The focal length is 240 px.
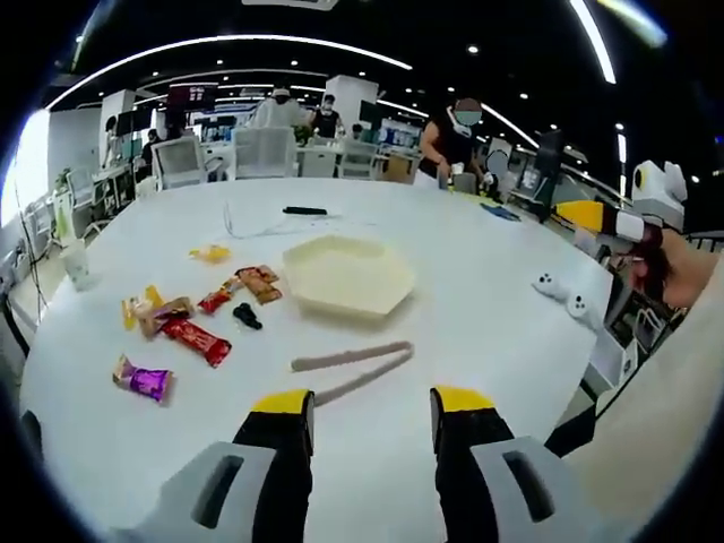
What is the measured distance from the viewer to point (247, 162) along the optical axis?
144.0 centimetres

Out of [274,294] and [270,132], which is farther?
[270,132]

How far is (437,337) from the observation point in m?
0.316

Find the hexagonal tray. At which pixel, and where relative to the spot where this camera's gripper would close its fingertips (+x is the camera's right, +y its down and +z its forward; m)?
(345, 275), offset (-0.034, -0.056, 0.274)

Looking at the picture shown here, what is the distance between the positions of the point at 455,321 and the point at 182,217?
0.706m

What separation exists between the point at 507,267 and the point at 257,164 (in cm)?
170.3

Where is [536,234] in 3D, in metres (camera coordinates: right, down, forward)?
(0.926, -0.239, 1.056)

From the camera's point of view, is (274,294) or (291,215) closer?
(274,294)

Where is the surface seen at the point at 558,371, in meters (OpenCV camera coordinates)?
(0.312, 0.152, 0.277)

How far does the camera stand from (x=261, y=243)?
17.60 inches

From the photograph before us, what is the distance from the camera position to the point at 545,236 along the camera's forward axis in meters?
1.079

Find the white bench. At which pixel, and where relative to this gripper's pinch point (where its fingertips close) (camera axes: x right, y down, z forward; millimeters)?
[474, 293], offset (210, -21, 307)

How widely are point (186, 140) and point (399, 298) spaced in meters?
1.932

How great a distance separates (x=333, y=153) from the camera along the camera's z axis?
2638 millimetres

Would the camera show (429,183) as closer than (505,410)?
No

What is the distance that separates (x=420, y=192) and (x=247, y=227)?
2.994 feet

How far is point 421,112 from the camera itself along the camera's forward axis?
15.962 ft

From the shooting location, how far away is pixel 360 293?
0.364m

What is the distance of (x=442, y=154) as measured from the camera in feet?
4.712
